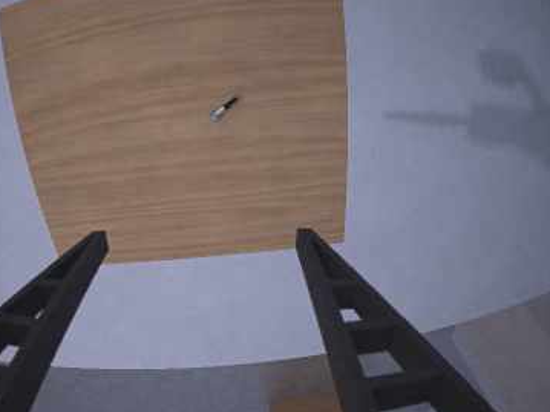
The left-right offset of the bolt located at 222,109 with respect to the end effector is 0.2 centimetres right.
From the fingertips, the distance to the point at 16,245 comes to 39.4 centimetres.
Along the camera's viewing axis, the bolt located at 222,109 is 31.4 centimetres out.
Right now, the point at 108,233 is 30.9 centimetres from the gripper tips.
